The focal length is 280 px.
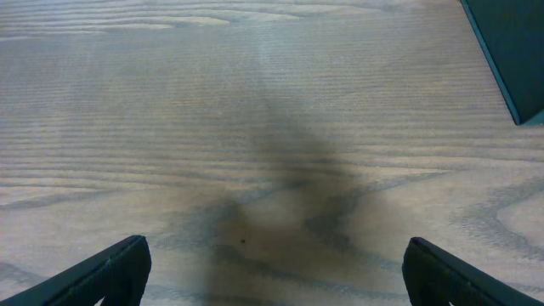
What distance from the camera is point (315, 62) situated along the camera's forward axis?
258mm

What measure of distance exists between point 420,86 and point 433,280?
0.205 metres

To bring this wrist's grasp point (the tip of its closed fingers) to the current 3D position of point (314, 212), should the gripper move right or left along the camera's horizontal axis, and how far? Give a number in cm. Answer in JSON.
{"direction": "right", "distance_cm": 2.9}

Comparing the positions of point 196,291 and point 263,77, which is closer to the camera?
point 196,291

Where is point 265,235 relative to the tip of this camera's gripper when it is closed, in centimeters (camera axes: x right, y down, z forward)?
(-0.5, 2.4, 9.7)

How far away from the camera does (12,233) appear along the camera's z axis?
0.203 metres

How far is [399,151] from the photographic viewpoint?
214 mm

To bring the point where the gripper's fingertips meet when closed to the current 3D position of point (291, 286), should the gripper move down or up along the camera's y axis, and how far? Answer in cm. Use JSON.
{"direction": "down", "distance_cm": 5.2}

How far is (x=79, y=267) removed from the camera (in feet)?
0.228

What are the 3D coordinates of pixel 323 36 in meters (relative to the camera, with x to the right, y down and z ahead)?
(0.049, -0.116, 0.273)

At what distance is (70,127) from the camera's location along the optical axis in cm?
24.1

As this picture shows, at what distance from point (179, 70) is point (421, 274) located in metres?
0.253

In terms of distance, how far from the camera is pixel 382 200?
19.8 centimetres

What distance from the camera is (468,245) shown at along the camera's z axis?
0.182m

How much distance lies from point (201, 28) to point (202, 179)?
16.9 centimetres

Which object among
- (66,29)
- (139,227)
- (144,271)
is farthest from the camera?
(66,29)

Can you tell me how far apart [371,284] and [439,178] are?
9.3 cm

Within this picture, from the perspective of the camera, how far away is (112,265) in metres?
0.076

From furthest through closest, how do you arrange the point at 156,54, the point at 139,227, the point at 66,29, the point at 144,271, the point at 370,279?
the point at 66,29
the point at 156,54
the point at 139,227
the point at 370,279
the point at 144,271

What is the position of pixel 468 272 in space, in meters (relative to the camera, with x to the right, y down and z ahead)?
(0.048, 0.030, 0.068)

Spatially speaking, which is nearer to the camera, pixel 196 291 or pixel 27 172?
pixel 196 291

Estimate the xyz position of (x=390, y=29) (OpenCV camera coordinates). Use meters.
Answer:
(0.115, -0.123, 0.271)

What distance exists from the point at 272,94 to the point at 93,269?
0.650 ft

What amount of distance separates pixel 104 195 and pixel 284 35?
21.6 cm

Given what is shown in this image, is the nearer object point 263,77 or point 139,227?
point 139,227

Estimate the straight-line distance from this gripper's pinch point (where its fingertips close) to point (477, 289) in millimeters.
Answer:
58

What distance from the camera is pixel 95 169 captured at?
0.222 m
